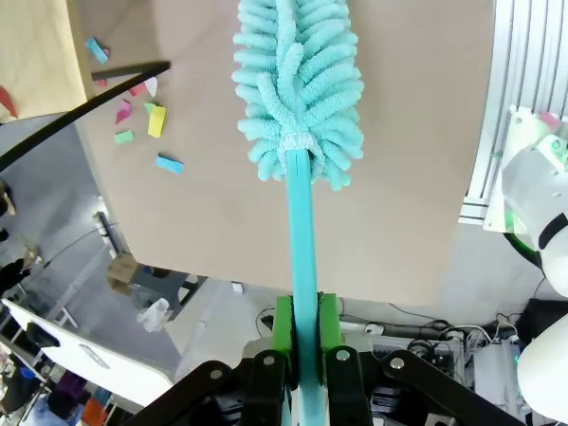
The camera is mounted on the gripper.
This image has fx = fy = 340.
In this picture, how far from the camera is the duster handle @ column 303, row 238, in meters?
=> 0.133
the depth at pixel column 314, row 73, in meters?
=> 0.136
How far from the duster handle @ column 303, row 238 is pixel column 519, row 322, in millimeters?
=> 2110
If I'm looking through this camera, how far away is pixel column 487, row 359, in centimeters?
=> 162.5
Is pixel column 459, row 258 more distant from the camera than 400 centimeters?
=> Nope
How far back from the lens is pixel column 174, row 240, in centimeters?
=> 61.5
